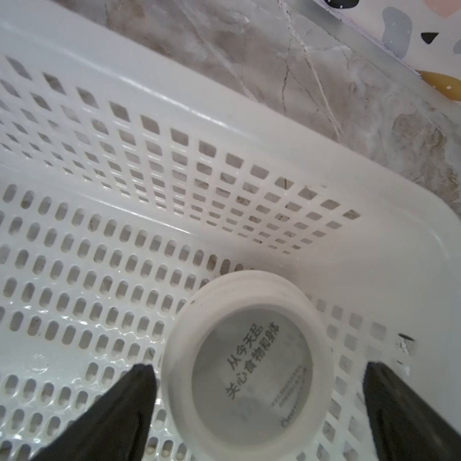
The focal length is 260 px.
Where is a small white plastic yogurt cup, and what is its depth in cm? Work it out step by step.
Pixel: (247, 360)
Edge pixels: (161, 365), (332, 365)
Size in the image = 332 - 161 = 171 px
Real size ~ 6.6 cm
Distance = focal length * real size / size in the image = 260 * 6.6 / 171 = 10.0 cm
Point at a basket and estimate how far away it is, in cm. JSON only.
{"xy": [98, 181], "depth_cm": 14.6}
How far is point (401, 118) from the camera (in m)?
0.224
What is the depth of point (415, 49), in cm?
23.8
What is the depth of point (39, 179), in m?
0.154
